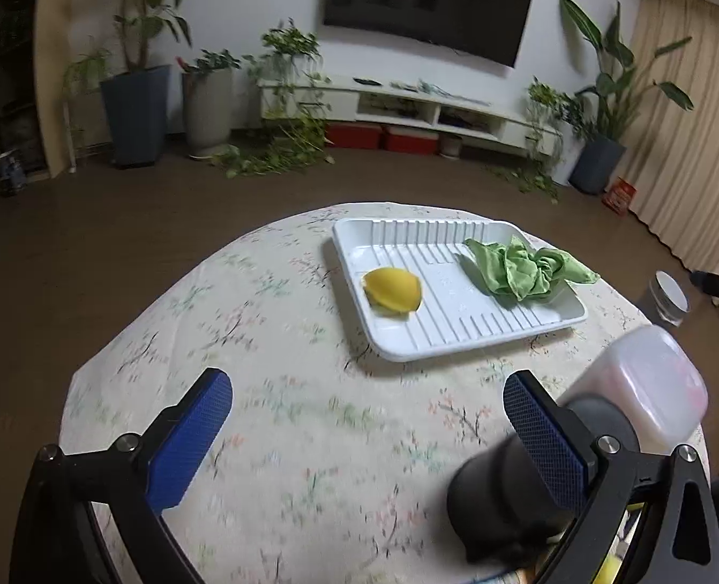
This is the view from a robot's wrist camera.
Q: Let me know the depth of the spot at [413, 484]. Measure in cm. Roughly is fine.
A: That's 20 cm.
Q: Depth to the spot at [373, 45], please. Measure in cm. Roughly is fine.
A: Roughly 156 cm.
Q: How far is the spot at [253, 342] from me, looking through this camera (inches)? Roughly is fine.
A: 11 in from the camera.
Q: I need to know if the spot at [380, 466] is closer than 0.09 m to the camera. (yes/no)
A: No.
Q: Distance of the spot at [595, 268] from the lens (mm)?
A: 1368 mm.
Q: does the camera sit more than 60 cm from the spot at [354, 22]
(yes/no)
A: Yes.
